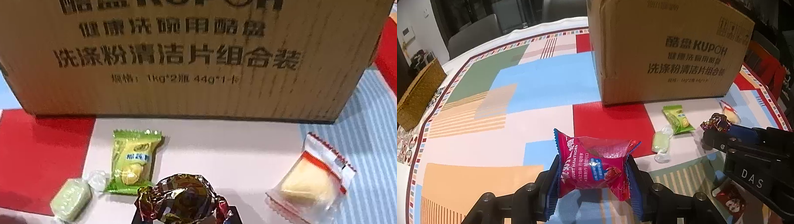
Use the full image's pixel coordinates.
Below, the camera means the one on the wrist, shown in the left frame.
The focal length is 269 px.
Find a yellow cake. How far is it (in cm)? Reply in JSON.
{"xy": [310, 186], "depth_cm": 13.9}
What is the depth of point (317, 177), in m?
0.141
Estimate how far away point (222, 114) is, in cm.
17.1
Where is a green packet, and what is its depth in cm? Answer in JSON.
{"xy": [134, 161], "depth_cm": 15.1}
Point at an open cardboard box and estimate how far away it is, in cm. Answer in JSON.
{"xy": [182, 16], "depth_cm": 11.2}
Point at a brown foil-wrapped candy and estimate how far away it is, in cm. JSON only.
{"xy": [184, 200], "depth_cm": 10.9}
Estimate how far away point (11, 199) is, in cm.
15.3
